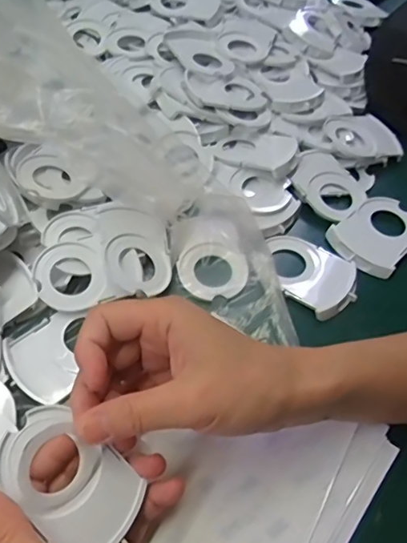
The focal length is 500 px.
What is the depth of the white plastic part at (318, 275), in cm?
39.3
